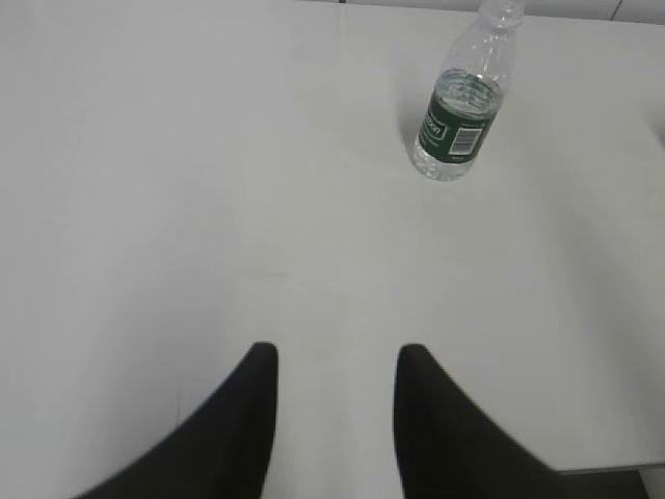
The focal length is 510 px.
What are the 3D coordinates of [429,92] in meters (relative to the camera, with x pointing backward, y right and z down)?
(-0.566, 0.107, -0.154)

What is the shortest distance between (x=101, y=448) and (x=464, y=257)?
0.294 metres

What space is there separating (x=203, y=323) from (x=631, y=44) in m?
0.667

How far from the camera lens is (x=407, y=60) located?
59.9 cm

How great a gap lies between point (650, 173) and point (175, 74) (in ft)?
1.627

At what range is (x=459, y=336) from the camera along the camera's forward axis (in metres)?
0.378

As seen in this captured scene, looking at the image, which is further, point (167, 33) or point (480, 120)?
point (167, 33)

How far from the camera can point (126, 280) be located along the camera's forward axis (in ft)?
1.231

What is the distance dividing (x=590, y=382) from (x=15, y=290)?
1.346 ft

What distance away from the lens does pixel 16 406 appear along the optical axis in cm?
31.2

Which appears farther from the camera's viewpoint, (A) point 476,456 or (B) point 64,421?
(B) point 64,421

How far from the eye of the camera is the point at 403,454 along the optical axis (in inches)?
4.25

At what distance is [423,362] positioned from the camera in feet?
0.352

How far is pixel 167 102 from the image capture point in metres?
0.503

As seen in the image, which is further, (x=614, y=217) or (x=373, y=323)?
(x=614, y=217)

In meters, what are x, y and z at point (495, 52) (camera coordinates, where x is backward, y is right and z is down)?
(-0.394, 0.125, -0.137)

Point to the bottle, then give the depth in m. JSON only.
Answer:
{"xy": [457, 117], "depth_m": 0.422}

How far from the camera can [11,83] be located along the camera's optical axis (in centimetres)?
49.2
